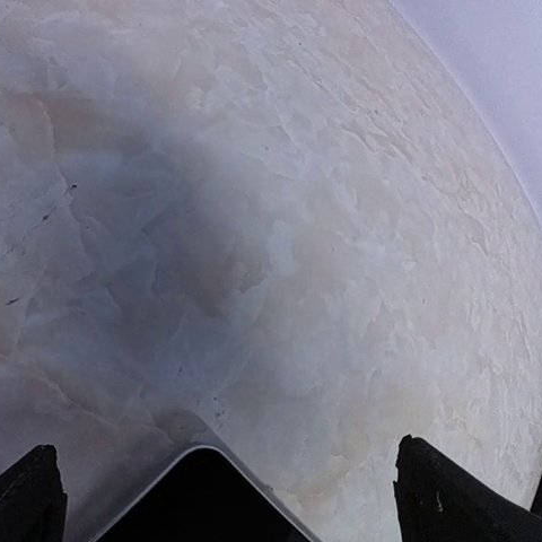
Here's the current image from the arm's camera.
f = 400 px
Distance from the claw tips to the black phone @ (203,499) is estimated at 0.04 meters.
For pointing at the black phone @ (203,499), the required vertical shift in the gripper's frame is down.
